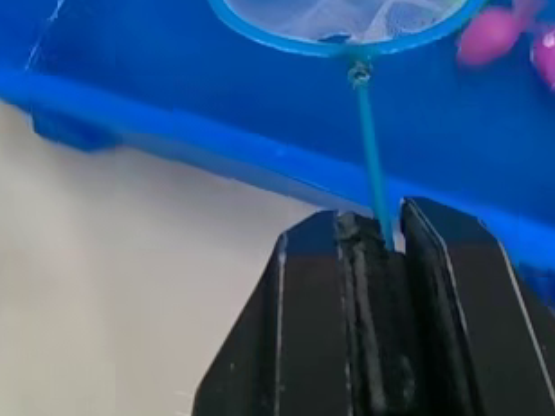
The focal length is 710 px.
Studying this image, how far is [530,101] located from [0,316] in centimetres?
23.5

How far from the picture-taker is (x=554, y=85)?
0.757 ft

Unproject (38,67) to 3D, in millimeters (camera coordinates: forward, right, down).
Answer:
(337, -109, -65)

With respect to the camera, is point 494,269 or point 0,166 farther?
point 0,166

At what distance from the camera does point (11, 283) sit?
0.317 m

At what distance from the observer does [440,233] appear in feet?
0.240

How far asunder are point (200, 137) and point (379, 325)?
0.551 ft

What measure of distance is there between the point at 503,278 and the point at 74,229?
0.265 m

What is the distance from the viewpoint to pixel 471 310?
0.064 metres

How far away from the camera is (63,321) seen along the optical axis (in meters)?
0.300

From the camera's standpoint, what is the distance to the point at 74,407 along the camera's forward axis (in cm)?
28.7

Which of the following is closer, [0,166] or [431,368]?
[431,368]

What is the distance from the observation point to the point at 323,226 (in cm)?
7.9

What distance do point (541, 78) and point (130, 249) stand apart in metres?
0.173

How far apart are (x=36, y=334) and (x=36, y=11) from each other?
143 millimetres

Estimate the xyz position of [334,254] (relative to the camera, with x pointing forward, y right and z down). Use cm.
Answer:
(7.4, 0.6, 0.5)

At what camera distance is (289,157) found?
206 millimetres

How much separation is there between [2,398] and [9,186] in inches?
3.69

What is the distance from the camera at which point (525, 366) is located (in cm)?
5.9

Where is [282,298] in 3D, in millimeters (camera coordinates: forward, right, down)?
(68, 1, 9)
